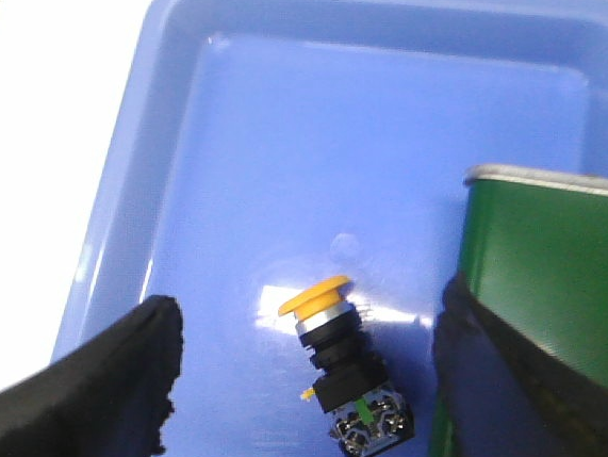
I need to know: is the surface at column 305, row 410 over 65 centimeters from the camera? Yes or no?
No

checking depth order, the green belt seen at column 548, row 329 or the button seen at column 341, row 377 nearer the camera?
The green belt

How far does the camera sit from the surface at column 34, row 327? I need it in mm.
292 millimeters

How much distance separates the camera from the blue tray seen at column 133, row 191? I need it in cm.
28 centimeters

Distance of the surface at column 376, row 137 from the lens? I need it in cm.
28 centimeters

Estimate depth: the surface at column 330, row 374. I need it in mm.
238 millimeters

